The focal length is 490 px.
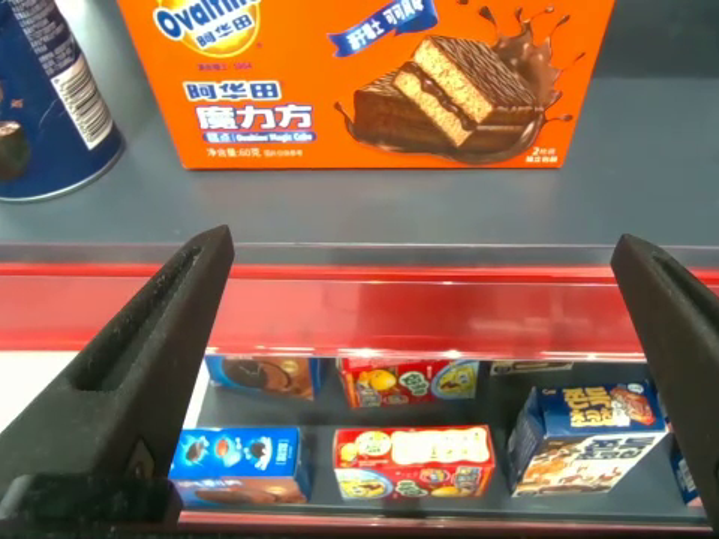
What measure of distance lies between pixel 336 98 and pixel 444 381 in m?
0.422

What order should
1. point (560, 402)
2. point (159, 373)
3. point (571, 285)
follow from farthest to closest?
point (560, 402) → point (571, 285) → point (159, 373)

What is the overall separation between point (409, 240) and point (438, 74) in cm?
6.7

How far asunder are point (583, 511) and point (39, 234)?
0.547 metres

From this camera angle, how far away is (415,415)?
0.579m

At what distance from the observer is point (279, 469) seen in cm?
48.6

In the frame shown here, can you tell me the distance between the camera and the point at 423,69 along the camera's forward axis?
195mm

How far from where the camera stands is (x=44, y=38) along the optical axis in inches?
7.78

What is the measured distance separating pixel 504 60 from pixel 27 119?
7.55 inches

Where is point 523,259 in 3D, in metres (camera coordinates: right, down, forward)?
(0.063, -0.004, 0.184)

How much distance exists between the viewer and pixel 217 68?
0.672ft

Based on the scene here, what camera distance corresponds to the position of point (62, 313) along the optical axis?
0.689ft

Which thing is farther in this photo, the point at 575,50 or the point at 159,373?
the point at 575,50

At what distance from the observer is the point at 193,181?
23.0cm

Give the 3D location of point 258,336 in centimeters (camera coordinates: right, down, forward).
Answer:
(-4.2, 2.8, 20.7)

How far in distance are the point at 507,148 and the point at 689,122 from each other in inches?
4.18

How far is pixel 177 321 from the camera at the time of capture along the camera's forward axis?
3.71 inches

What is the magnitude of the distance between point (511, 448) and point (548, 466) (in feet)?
0.179

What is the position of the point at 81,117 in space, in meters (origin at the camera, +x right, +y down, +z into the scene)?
(-0.119, -0.066, 0.216)

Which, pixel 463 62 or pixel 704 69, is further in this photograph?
pixel 704 69

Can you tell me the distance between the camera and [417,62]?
193 millimetres

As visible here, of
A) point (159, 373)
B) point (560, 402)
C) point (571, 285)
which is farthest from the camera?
point (560, 402)

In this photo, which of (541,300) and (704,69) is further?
(704,69)
